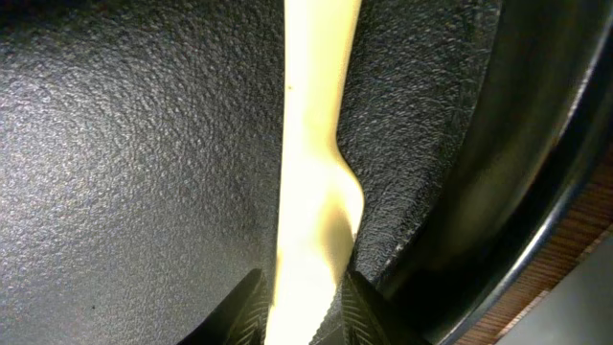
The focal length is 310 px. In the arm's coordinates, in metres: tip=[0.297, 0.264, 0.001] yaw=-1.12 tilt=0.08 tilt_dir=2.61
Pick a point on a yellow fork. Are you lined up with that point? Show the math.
Yellow fork: pixel (311, 144)
Going straight down, the gripper lands at: (303, 285)
Gap right in the image ≈ 0.002 m
Gap up in the image ≈ 0.046 m
Image right, in the arm's axes = (cos(yaw), sin(yaw)) = (cos(-1.12), sin(-1.12)) = (0.436, -0.900)
Image up, in the arm's axes = (-sin(yaw), cos(yaw)) = (0.900, 0.436)
Move = gap right * image right + gap up * image up = 0.002 * (0.436, -0.900) + 0.046 * (0.900, 0.436) = (0.042, 0.018) m
New position = tip + move = (0.297, 0.264) + (0.042, 0.018) = (0.339, 0.282) m
Distance to move = sqrt(0.042^2 + 0.018^2) = 0.046 m
Lined up (within 0.02 m)? 0.046 >= 0.02, so no
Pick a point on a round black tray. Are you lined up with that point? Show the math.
Round black tray: pixel (144, 144)
Going straight down, the gripper lands at: (303, 285)
Gap right in the image ≈ -0.044 m
Gap up in the image ≈ 0.041 m
Image right, in the arm's axes = (cos(yaw), sin(yaw)) = (cos(-1.12), sin(-1.12)) = (0.436, -0.900)
Image up, in the arm's axes = (-sin(yaw), cos(yaw)) = (0.900, 0.436)
Move = gap right * image right + gap up * image up = -0.044 * (0.436, -0.900) + 0.041 * (0.900, 0.436) = (0.018, 0.057) m
New position = tip + move = (0.297, 0.264) + (0.018, 0.057) = (0.315, 0.321) m
Distance to move = sqrt(0.018^2 + 0.057^2) = 0.060 m
Lined up (within 0.02 m)? 0.060 >= 0.02, so no
